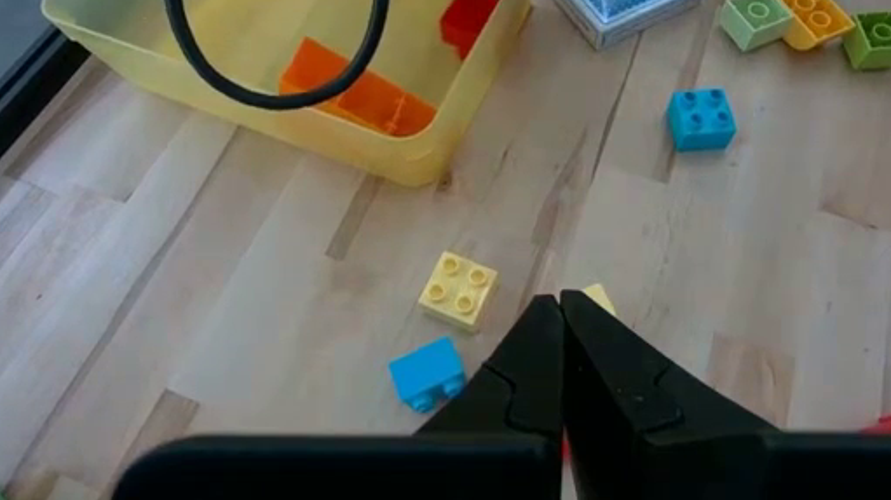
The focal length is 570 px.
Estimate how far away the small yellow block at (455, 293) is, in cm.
30.3
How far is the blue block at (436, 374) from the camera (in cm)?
26.5
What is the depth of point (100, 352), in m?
0.30
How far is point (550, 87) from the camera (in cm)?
37.4
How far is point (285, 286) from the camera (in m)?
0.32
